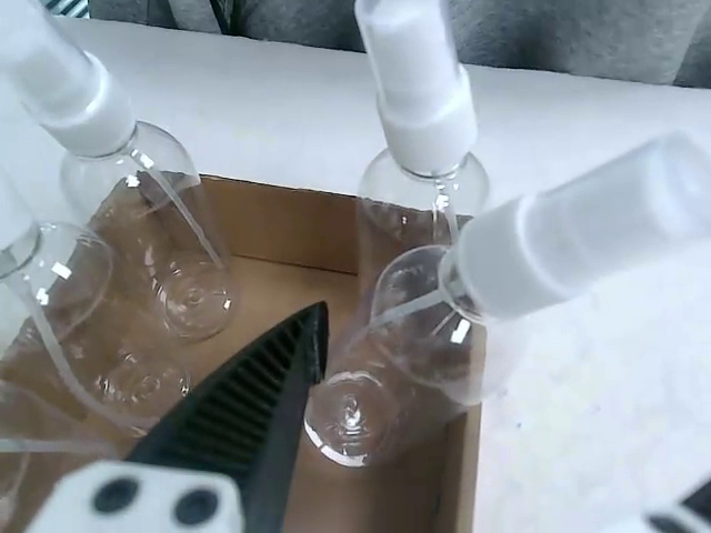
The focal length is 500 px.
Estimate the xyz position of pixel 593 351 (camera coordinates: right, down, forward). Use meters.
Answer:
(0.102, 0.038, 0.224)

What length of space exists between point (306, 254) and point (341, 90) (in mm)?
154

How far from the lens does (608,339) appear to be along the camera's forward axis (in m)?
0.23

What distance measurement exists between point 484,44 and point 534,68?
0.04 metres

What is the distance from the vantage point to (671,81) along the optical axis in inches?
12.51

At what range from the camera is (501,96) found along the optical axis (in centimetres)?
33.6

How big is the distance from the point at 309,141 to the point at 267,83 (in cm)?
6.9

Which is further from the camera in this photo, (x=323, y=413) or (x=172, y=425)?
(x=323, y=413)

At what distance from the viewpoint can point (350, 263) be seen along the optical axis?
0.785 ft

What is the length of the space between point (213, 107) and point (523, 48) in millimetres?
202

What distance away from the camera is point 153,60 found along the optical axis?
36.5 cm

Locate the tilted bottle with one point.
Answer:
[400,368]

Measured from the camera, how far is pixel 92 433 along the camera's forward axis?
7.96 inches

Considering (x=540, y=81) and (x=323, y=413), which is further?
(x=540, y=81)

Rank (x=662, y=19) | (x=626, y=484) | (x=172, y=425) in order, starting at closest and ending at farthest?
(x=172, y=425) < (x=626, y=484) < (x=662, y=19)

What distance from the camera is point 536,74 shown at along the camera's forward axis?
347 mm

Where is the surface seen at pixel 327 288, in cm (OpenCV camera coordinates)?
(-1.8, 1.0, 24.2)

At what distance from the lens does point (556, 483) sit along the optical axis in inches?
7.57
